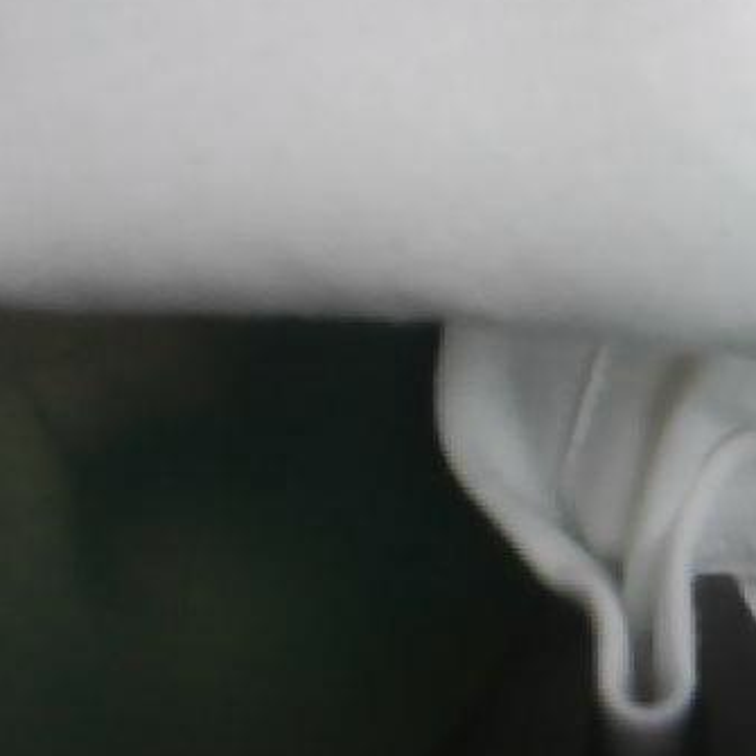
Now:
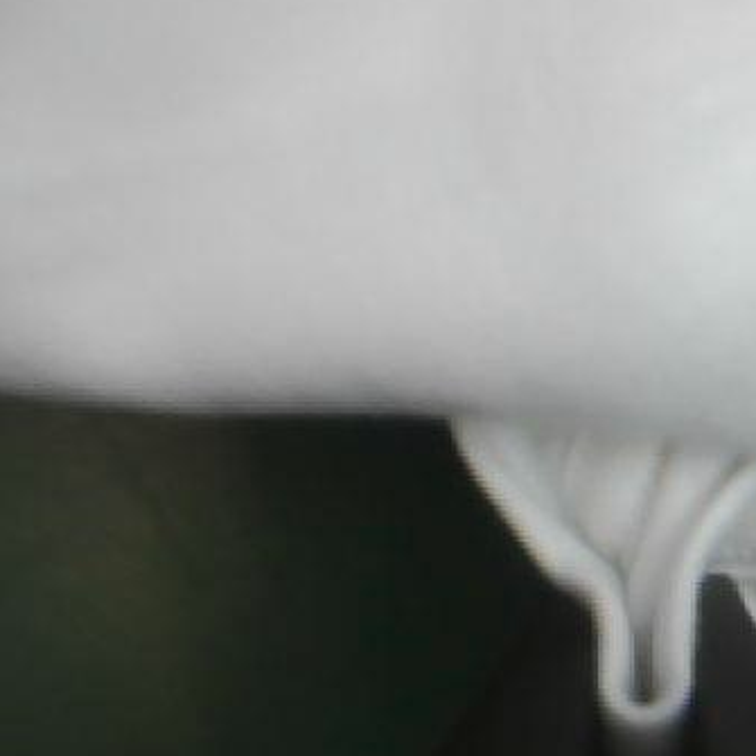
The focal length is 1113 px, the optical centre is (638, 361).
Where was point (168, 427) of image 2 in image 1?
[20, 325]
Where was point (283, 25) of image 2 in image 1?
out of view
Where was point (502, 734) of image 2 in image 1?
on the gripper
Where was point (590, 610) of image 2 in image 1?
on the gripper
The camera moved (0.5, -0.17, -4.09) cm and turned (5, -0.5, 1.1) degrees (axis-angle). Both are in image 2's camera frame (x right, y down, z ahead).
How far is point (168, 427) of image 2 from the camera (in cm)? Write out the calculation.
Same point in image 1: (20, 325)
Lens distortion: small
Without the rotation = (20, 325) rotated by (-5, 0.5, -1.1) degrees = (32, 434)
Parallax in x = 32 - 168 = -136 px
Pixels from centre = 32 - 638 = -606 px
Depth = (focal length × move right - pixels from centre × move ahead) / parallax = (1113 × 0.5 - (-606) × (-4.09)) / (-136) = (556.5 - 2478.54) / (-136) = -1922.04 / (-136) = 14.1 cm
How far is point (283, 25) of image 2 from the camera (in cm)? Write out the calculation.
Same point in image 1: out of view, so can't triangulate
Depth ≈ 12.7 cm
